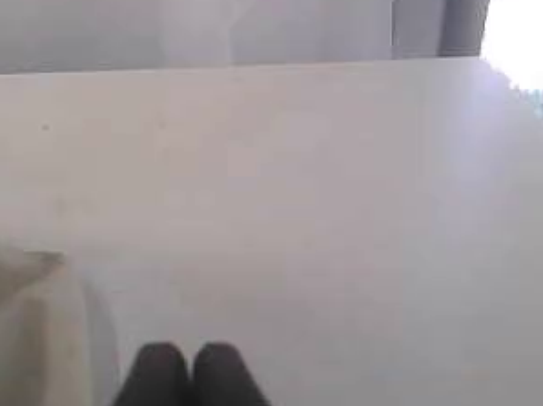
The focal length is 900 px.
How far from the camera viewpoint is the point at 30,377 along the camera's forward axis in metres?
0.39

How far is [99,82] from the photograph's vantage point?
733mm

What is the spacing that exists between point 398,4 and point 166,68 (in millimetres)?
209

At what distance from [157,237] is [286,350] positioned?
0.12 metres

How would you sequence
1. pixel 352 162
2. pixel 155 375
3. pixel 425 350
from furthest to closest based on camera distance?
1. pixel 352 162
2. pixel 425 350
3. pixel 155 375

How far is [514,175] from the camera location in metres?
0.62

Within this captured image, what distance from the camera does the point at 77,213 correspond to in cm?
53.8

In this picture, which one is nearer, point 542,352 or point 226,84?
point 542,352

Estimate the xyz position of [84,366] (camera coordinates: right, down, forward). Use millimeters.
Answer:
(-85, 75, 405)

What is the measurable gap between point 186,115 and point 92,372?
31.2cm

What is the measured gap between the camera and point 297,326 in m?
0.45

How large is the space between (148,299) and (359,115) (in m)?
0.29

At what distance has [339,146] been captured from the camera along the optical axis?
25.39 inches

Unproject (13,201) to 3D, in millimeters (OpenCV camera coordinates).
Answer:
(-160, -1, 547)

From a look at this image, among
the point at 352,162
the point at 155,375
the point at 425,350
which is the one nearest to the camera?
the point at 155,375

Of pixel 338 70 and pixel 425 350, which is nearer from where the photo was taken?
pixel 425 350

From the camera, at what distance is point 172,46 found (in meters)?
0.77

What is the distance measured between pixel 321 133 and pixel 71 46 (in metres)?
0.24

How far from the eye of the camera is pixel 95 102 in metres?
0.69

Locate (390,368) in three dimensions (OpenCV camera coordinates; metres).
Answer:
(0.055, 0.077, 0.429)

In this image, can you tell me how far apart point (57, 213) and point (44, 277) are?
9.2 cm

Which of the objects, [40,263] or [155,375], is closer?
[155,375]

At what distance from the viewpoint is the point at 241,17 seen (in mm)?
773
